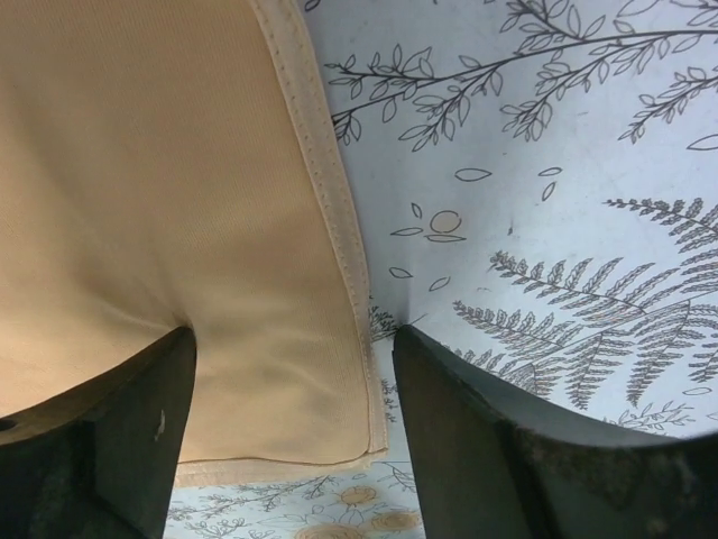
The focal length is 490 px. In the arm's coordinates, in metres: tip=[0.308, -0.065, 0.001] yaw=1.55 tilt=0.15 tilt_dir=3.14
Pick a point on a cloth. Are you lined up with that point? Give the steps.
Cloth: at (84, 197)
Going straight down, the gripper lands at: (293, 332)
Error right in the picture ~ -0.050 m
Error up in the picture ~ 0.051 m
Picture right, in the arm's axes = (cos(yaw), sin(yaw)) = (cos(1.55), sin(1.55)) = (0.021, 1.000)
Picture up, in the arm's axes = (-sin(yaw), cos(yaw)) = (-1.000, 0.021)
Move = error right * picture right + error up * picture up = -0.050 * (0.021, 1.000) + 0.051 * (-1.000, 0.021) = (-0.052, -0.049) m
Goal = tip + move = (0.308, -0.065) + (-0.052, -0.049) = (0.256, -0.114) m
Distance to move = sqrt((-0.052)**2 + (-0.049)**2) = 0.071 m
Lined up (within 0.02 m)? 0.071 >= 0.02, so no
